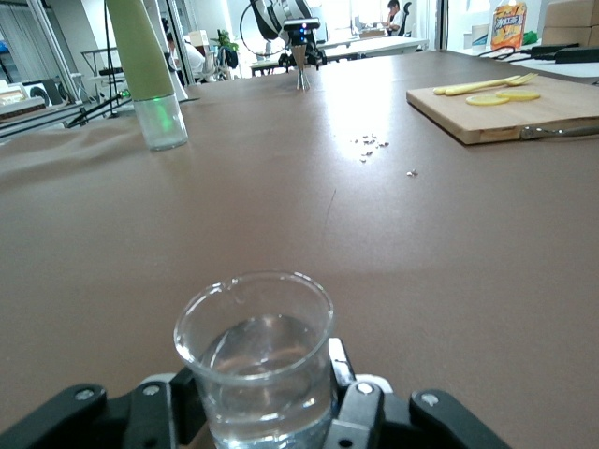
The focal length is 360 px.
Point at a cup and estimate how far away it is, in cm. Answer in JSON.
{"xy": [256, 361], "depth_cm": 14.7}
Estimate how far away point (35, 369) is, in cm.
19.5
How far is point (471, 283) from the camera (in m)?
0.21
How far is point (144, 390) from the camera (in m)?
0.11
